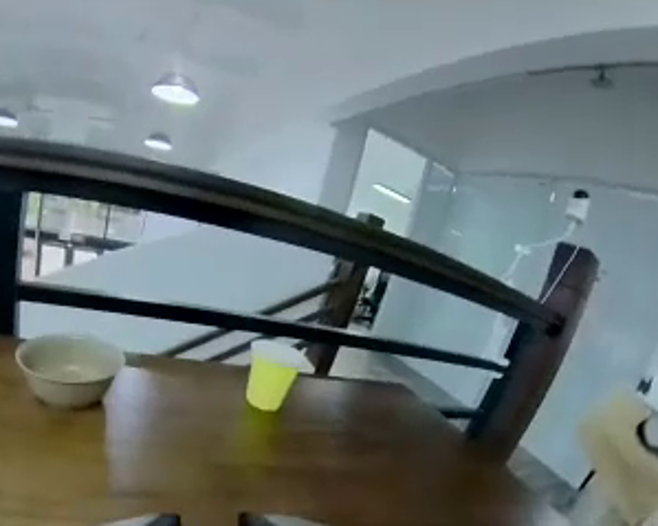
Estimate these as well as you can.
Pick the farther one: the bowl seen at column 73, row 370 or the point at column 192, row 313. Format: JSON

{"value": "point at column 192, row 313"}

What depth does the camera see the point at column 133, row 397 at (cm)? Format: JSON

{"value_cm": 32.3}

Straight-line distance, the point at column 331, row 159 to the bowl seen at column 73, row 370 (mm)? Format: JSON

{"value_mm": 3626}

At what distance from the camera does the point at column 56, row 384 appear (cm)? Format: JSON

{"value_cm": 22.8}

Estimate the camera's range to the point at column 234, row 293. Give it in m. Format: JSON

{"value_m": 2.201}

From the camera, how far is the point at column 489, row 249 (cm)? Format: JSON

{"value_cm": 397.3}

